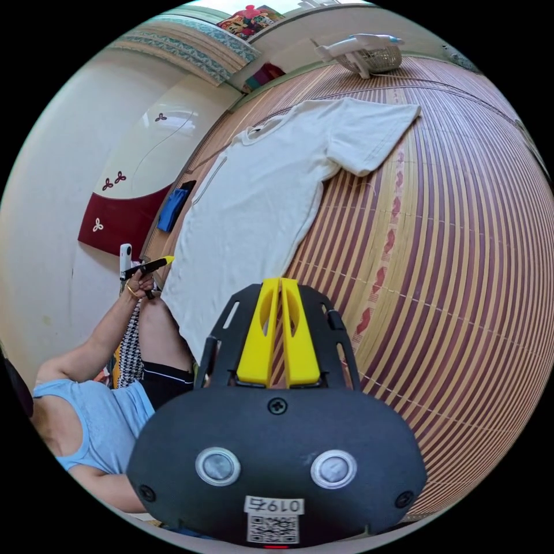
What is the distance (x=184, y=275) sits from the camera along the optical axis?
1.485 feet

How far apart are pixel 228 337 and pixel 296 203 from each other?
0.209 m

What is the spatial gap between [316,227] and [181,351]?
71.8 cm

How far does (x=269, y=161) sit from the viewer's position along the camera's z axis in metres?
0.297

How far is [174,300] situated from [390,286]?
583 mm

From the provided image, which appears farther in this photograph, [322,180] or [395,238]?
[322,180]

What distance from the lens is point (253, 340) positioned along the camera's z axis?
0.073 m

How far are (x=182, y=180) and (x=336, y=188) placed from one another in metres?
1.323

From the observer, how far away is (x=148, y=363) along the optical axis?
1.685 feet

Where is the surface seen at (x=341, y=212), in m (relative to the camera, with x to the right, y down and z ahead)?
(0.078, -0.085, 0.182)

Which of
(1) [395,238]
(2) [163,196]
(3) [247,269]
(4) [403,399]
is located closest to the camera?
(4) [403,399]

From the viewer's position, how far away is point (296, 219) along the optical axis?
0.700 feet

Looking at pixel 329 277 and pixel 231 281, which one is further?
pixel 231 281

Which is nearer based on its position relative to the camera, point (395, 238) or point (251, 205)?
point (395, 238)

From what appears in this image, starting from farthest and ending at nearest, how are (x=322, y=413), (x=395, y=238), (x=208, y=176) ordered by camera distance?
(x=208, y=176), (x=395, y=238), (x=322, y=413)

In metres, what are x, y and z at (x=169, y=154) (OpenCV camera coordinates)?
(-0.854, -0.991, 0.859)

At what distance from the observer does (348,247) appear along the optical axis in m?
0.168

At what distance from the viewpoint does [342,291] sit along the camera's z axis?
0.162 meters

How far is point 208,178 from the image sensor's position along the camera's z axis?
0.508 metres

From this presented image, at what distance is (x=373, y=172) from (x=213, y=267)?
13.32 inches

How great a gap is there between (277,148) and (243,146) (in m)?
0.204

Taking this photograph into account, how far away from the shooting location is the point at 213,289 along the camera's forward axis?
32.5 cm

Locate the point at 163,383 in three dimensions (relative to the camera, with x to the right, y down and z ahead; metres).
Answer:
(-0.465, 0.412, 0.470)
